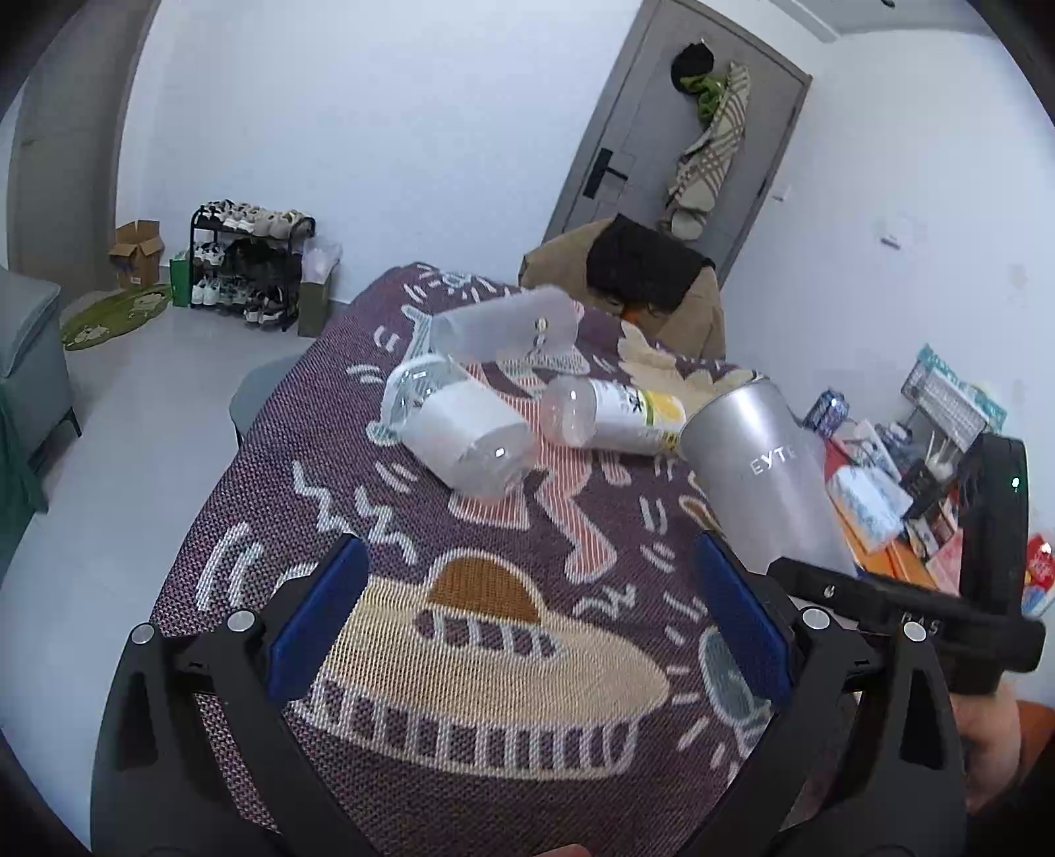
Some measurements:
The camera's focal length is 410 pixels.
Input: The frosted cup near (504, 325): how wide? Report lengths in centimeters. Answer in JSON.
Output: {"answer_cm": 6.7}
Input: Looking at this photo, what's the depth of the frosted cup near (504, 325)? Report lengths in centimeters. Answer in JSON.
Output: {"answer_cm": 41.1}
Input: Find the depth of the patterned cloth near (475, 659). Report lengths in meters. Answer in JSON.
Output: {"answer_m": 0.185}
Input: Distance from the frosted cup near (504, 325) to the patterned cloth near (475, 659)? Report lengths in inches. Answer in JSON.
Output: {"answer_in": 12.5}
